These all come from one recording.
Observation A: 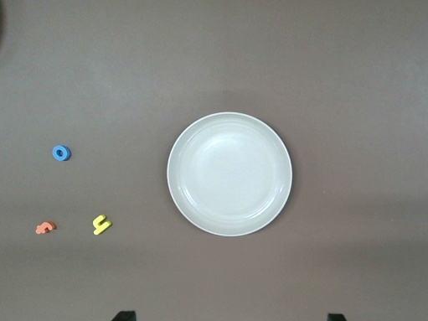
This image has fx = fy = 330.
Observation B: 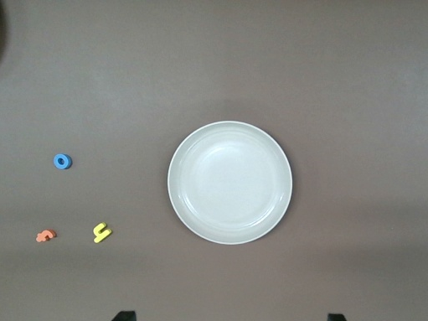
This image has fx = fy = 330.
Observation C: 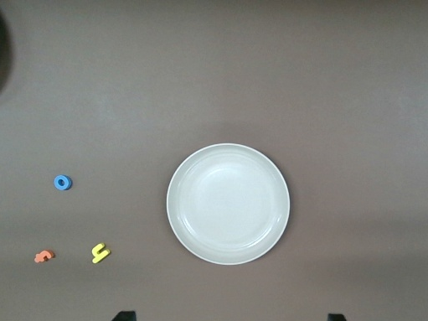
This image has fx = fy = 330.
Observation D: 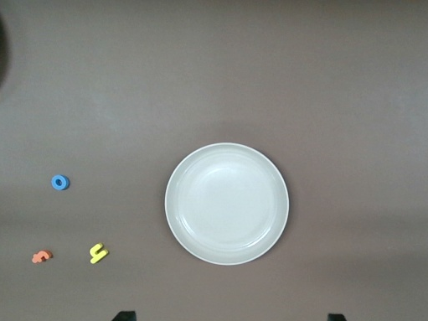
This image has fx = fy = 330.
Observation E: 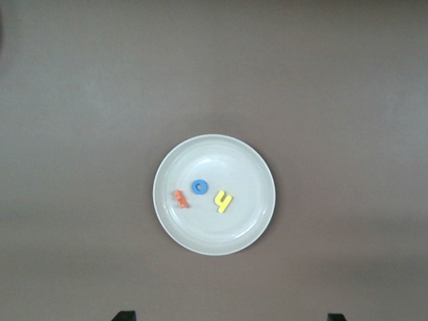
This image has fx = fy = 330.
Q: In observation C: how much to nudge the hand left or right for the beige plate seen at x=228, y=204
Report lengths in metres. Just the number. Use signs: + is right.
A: -0.032
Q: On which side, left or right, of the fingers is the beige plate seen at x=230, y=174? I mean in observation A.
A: left
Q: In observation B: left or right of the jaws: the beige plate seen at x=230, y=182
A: left
